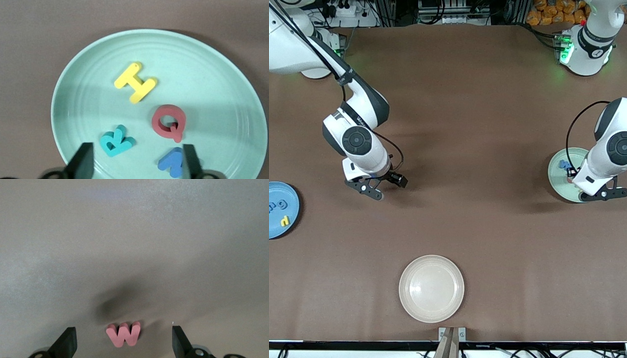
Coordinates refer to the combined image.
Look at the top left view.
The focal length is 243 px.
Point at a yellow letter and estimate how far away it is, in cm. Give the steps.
Position in the image: (134, 82)
Edges: (125, 71), (147, 93)
Size in pixels = sqrt((147 - 125)**2 + (93 - 71)**2) = 31 px
Actual size ~ 3.0 cm
Distance from the camera = focal length * actual size / size in pixels = 243 * 3.0 / 31 = 23.5 cm
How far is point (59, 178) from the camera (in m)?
0.112
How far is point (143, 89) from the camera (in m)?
0.226
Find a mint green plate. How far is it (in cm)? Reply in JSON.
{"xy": [220, 106], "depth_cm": 22.2}
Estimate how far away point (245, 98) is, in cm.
20.0
